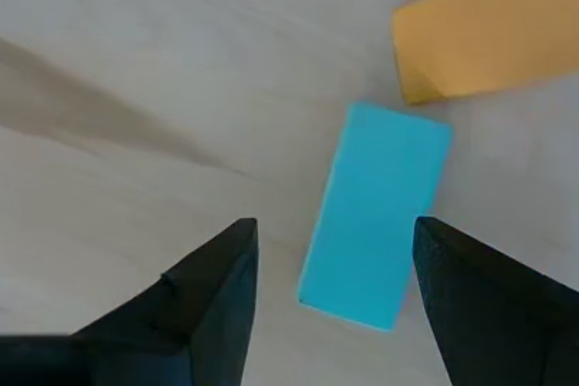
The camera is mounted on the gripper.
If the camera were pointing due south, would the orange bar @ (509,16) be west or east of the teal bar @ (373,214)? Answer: West.
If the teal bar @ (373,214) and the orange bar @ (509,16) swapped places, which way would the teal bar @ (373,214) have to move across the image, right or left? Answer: Right.
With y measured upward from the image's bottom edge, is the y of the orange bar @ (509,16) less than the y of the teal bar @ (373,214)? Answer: No.
